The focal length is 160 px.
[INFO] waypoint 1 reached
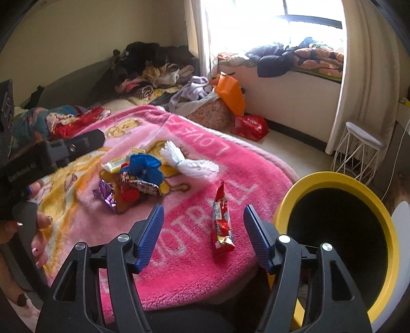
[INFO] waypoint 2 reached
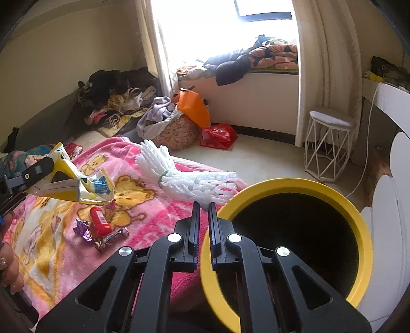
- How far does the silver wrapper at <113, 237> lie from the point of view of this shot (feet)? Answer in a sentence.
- As far as I can tell, the silver wrapper at <113, 237> is 0.8 ft from the camera.
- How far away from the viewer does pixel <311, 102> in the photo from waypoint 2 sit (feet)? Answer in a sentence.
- The estimated depth of pixel <311, 102> in the photo from waypoint 2 from the camera is 2.7 ft.
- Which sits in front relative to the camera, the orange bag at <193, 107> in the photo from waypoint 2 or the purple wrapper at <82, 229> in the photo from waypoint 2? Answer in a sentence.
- Of the orange bag at <193, 107> in the photo from waypoint 2 and the purple wrapper at <82, 229> in the photo from waypoint 2, the shallower in depth is the purple wrapper.
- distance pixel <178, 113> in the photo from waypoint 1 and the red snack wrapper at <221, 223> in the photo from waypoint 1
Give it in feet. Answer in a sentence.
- Taking depth into account, pixel <178, 113> in the photo from waypoint 1 and the red snack wrapper at <221, 223> in the photo from waypoint 1 are 4.6 ft apart.
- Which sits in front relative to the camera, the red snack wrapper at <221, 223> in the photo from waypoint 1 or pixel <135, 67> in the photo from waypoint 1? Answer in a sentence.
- The red snack wrapper at <221, 223> in the photo from waypoint 1 and pixel <135, 67> in the photo from waypoint 1 differ in depth, and the closer of them is the red snack wrapper at <221, 223> in the photo from waypoint 1.
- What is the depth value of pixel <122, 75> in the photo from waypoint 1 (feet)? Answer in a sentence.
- As far as I can tell, pixel <122, 75> in the photo from waypoint 1 is 4.2 ft from the camera.
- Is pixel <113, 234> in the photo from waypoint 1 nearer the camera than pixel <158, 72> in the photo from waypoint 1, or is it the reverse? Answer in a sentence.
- Of pixel <158, 72> in the photo from waypoint 1 and pixel <113, 234> in the photo from waypoint 1, the one nearer the lens is pixel <113, 234> in the photo from waypoint 1.
